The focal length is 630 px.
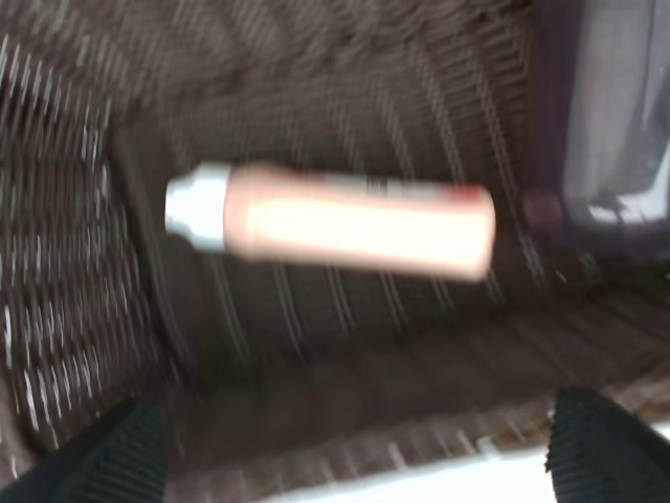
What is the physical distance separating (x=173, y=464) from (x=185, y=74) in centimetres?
15.4

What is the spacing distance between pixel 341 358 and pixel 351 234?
0.070 metres

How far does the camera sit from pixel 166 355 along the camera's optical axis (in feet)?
0.910

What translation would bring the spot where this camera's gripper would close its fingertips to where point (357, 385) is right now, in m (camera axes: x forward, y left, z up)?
(0.110, -0.003, -0.017)

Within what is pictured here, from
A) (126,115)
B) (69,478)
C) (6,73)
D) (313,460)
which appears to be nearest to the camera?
(69,478)

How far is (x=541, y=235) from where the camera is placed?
0.812 ft

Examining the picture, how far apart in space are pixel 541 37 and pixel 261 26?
0.105m

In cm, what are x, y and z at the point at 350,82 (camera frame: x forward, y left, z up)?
(27.6, -0.4, 7.5)

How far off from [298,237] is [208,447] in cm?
7.6

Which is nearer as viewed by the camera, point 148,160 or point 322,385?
point 322,385

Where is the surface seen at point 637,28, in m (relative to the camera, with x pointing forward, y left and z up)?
(0.210, -0.097, 0.075)

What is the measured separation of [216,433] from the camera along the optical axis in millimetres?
221

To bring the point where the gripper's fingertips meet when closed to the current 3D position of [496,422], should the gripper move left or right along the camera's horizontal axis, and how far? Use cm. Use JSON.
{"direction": "right", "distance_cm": 4.3}

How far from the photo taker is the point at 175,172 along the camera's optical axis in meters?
0.276

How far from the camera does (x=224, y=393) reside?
0.261 meters

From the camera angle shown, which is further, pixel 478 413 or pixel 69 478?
pixel 478 413

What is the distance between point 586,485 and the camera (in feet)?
0.353

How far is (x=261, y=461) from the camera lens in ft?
0.641

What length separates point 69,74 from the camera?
242mm

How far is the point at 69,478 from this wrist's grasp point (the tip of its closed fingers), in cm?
5.4

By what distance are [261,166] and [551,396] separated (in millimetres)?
153

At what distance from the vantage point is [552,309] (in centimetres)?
26.4

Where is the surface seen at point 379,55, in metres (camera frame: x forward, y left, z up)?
(0.275, -0.017, 0.087)

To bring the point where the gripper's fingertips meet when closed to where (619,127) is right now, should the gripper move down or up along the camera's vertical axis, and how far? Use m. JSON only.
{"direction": "up", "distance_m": 0.073}

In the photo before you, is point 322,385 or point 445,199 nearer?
point 445,199

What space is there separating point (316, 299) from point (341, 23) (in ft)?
0.379

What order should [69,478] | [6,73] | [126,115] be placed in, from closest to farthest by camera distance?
[69,478] → [6,73] → [126,115]
